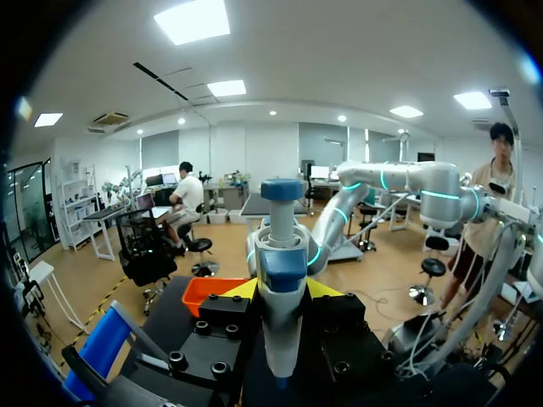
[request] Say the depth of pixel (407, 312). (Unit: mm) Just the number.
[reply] 1247
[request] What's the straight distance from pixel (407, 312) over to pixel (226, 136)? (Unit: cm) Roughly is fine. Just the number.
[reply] 544
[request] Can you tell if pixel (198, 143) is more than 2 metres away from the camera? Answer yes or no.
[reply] Yes.
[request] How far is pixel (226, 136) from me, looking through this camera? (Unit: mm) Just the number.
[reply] 4674
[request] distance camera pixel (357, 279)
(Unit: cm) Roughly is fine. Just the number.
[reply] 190
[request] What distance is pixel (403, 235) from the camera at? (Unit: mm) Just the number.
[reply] 3022
